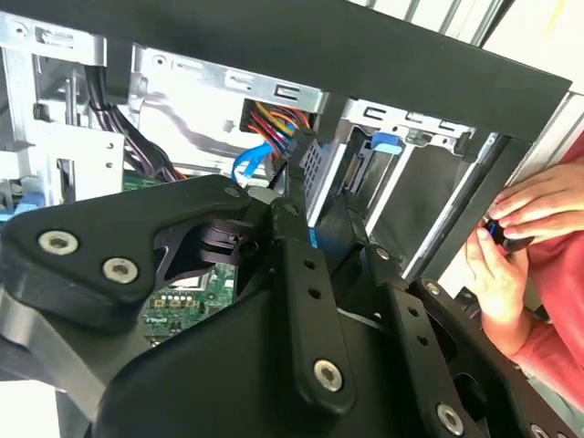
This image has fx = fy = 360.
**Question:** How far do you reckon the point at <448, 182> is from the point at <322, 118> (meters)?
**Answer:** Around 0.127 m.

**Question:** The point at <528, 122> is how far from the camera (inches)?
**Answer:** I'd estimate 7.8 in.

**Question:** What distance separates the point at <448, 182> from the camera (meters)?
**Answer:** I'd estimate 0.255 m.

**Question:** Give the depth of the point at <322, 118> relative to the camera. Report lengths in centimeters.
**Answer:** 17.5 cm from the camera.

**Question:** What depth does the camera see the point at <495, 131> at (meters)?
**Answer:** I'd estimate 0.198 m.

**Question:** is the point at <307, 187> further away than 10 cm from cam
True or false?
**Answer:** true

